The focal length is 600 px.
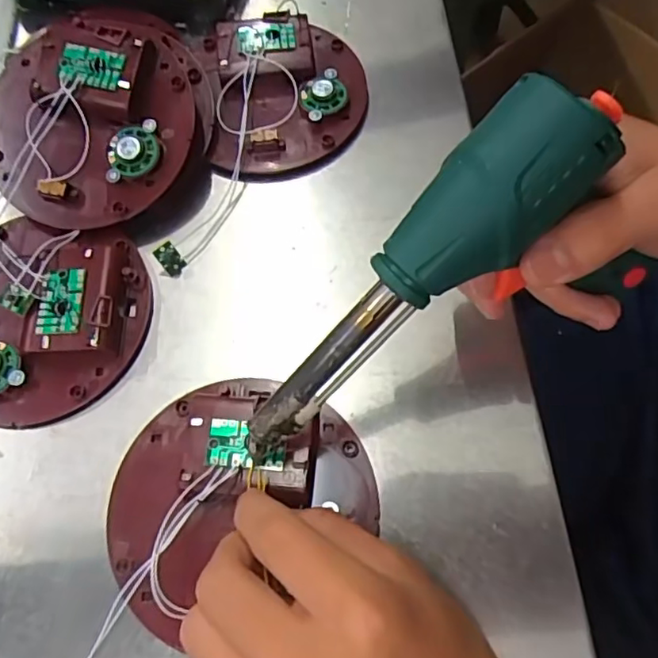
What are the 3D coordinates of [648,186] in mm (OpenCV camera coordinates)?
(118, -53, 220)

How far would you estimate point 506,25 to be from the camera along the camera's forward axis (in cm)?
130.4

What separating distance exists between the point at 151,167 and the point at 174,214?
29 mm

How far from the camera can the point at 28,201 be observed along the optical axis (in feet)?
1.096

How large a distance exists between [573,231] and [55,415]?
0.253 metres

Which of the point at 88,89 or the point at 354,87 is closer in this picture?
the point at 88,89

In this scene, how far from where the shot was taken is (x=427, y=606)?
0.212 m

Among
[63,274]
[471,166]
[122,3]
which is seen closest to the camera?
[471,166]

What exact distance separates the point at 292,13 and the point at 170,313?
0.699 feet

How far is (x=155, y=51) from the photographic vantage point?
33.5 centimetres

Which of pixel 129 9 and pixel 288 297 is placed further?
pixel 129 9

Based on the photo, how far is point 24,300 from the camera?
0.301m

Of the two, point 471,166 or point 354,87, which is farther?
point 354,87

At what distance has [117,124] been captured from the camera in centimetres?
33.4

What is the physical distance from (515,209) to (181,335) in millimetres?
191

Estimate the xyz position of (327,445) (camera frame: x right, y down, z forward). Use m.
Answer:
(-0.001, 0.055, 0.286)

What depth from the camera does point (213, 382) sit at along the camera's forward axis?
0.305 meters

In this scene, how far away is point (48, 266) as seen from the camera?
312 mm

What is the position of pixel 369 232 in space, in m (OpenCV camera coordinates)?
(0.023, -0.054, 0.337)

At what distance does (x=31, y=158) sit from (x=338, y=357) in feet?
0.751

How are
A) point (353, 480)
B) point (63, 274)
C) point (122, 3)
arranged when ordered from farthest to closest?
point (122, 3) → point (63, 274) → point (353, 480)

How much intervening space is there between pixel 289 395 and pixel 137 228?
6.37 inches

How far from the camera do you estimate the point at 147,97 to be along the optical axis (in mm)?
328
